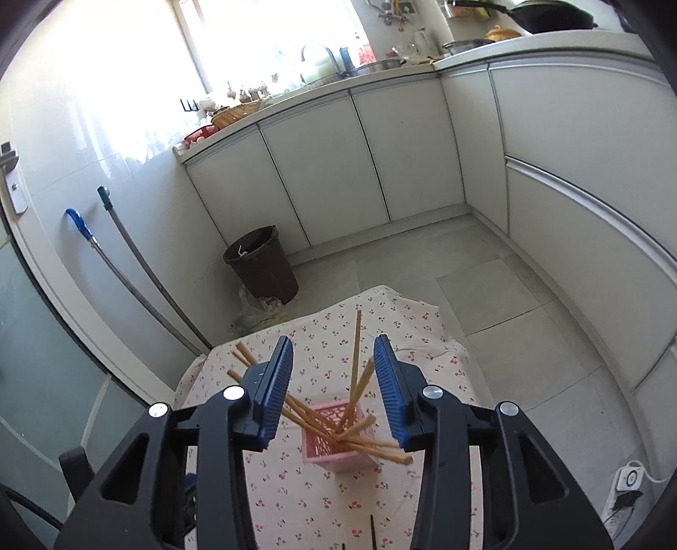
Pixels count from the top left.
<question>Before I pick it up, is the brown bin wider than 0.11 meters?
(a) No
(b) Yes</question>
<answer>b</answer>
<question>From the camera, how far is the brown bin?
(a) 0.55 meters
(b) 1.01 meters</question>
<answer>b</answer>
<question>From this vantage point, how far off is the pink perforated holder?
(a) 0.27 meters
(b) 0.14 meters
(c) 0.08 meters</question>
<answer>a</answer>
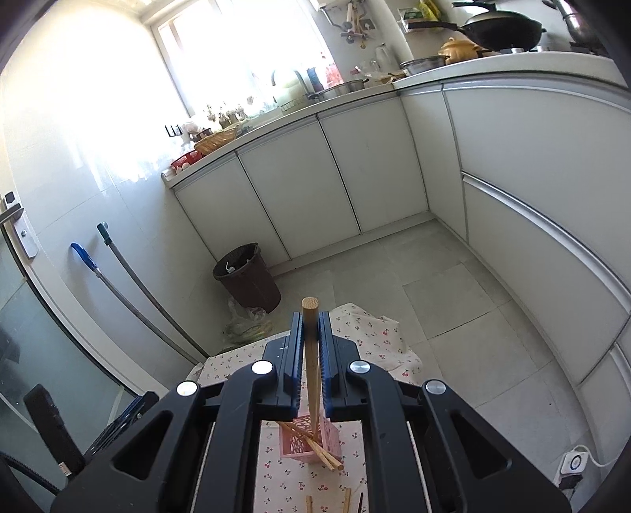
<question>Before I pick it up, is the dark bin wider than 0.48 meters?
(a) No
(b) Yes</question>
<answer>a</answer>
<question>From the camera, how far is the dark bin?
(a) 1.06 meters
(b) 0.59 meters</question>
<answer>a</answer>
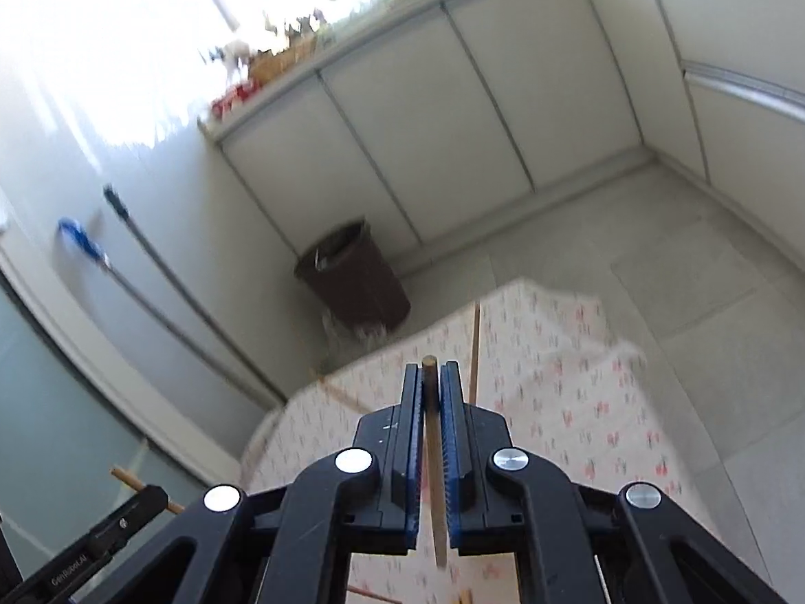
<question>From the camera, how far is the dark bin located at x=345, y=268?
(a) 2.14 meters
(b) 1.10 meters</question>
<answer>b</answer>
